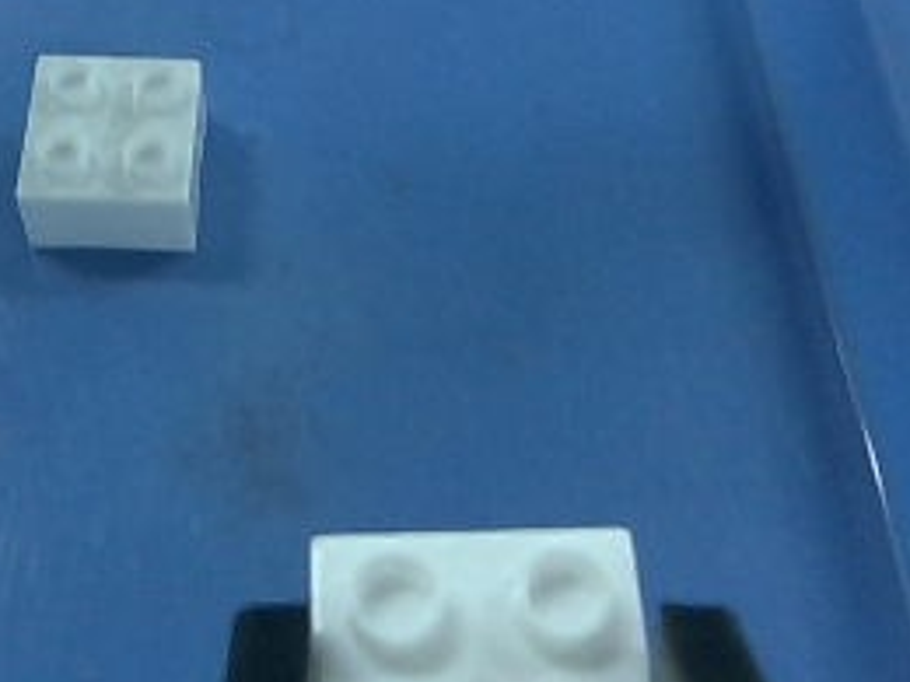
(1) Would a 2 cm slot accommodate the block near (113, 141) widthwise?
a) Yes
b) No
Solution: b
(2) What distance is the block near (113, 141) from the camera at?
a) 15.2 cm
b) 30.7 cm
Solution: b
